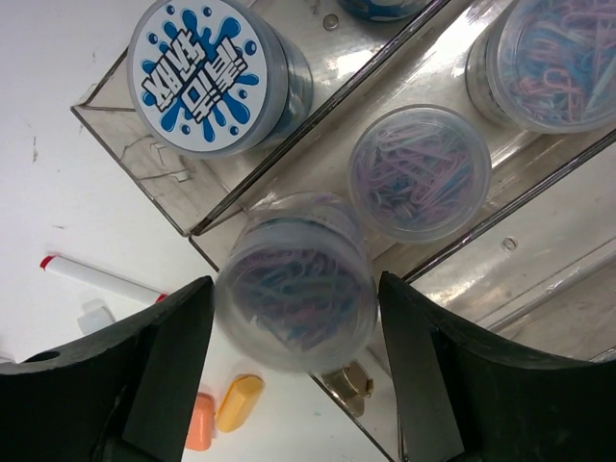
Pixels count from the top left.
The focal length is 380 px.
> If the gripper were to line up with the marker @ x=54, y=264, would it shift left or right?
left
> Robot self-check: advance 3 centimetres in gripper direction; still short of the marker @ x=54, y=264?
yes
